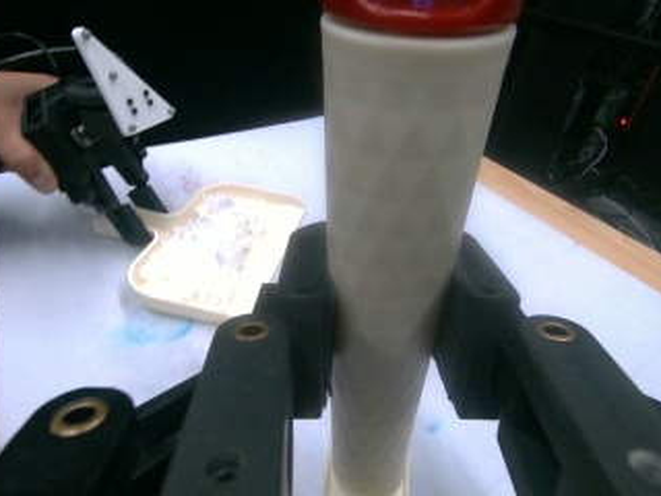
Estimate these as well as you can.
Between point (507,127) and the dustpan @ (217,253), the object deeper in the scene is point (507,127).
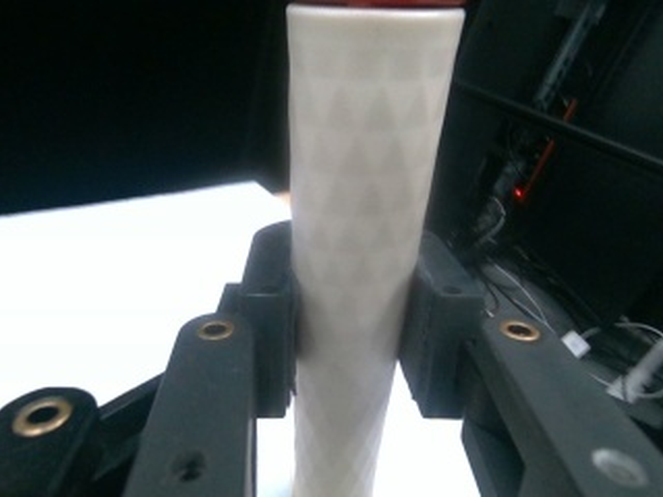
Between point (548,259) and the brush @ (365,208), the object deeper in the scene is point (548,259).
